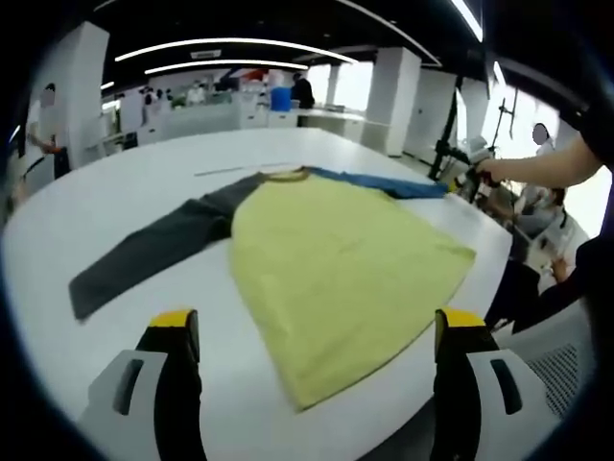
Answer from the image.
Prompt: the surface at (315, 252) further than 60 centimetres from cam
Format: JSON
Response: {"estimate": false}

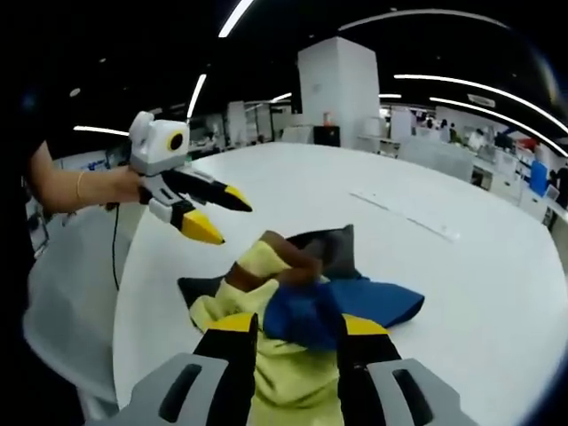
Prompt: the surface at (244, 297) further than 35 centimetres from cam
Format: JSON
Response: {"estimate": false}

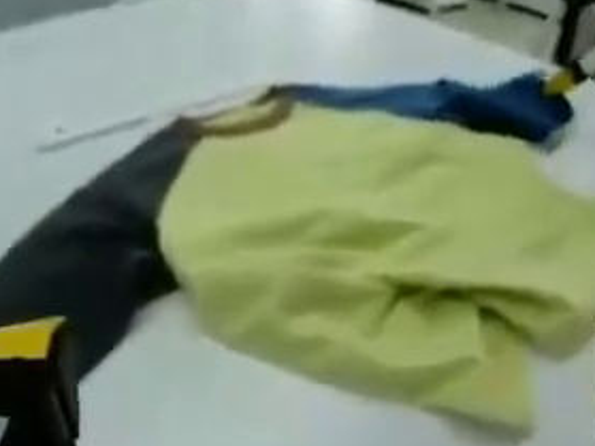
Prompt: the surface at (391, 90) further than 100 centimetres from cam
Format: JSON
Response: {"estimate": false}

